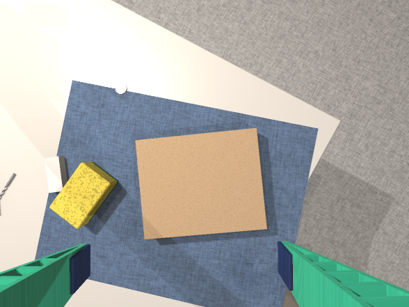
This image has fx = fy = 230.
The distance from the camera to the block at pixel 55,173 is 46 cm.
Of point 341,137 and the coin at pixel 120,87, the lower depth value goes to the coin at pixel 120,87.
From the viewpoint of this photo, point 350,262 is 107 cm away.
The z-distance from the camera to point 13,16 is 48 cm.
